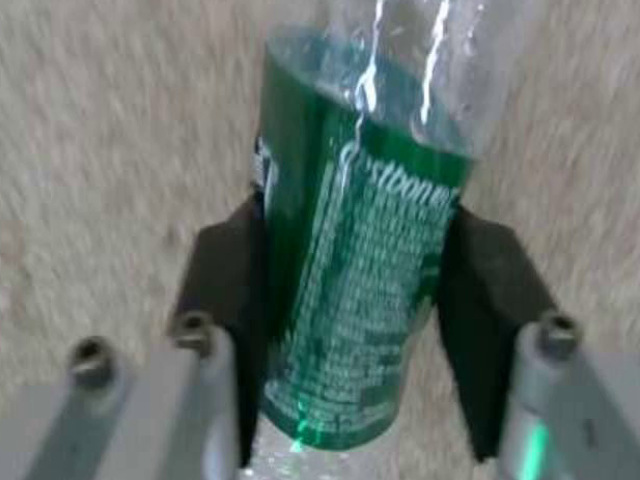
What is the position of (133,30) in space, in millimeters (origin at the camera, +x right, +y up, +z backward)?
(-55, 47, -146)

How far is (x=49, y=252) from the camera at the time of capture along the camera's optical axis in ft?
0.521

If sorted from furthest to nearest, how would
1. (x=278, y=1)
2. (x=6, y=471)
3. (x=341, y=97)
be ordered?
1. (x=278, y=1)
2. (x=341, y=97)
3. (x=6, y=471)

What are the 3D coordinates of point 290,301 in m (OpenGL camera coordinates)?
(-0.006, -0.010, -0.112)

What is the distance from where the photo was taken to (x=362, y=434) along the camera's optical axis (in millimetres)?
120

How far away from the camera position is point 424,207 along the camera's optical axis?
107 millimetres

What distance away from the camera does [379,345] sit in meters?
0.114

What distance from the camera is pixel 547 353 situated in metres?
0.086

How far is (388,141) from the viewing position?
100mm

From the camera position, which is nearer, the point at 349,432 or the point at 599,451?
the point at 599,451

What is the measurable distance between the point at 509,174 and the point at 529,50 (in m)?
0.028

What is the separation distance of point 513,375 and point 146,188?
114 millimetres

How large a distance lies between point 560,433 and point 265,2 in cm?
11.3

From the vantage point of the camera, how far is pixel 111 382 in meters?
0.079

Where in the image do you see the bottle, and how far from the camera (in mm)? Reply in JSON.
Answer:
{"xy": [353, 270], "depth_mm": 107}

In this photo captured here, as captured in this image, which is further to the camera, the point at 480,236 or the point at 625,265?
the point at 625,265

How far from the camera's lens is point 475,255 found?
107 millimetres
